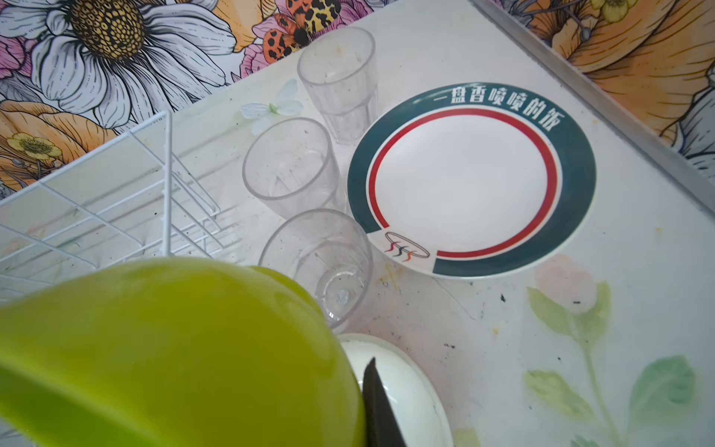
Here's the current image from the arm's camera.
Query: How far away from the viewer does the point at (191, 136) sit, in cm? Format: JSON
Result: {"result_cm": 42.1}
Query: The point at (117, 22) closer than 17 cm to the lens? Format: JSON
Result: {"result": false}
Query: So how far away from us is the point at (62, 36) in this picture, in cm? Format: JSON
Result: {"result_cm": 36.4}
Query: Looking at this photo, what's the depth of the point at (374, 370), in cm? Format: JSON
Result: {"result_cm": 8.7}
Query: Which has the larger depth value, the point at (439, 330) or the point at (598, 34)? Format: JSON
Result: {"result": "point at (598, 34)"}
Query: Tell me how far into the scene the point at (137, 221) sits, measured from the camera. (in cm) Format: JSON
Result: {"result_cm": 37.1}
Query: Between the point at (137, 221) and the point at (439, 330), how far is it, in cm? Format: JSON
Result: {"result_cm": 43.3}
